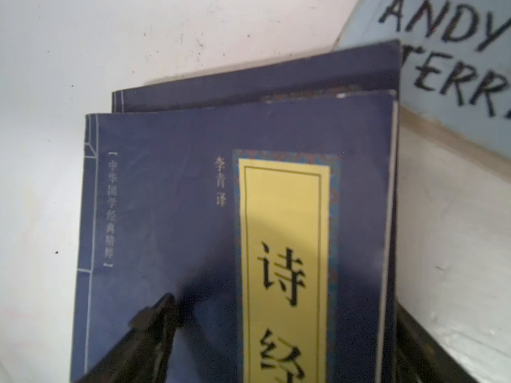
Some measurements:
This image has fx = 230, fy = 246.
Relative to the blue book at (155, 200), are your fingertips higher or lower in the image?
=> lower
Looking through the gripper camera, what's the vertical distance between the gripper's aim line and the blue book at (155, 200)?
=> 0.030 m up
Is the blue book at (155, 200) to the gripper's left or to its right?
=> left
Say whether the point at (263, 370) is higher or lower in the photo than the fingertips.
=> lower
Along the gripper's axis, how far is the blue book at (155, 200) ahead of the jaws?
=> about 0.025 m
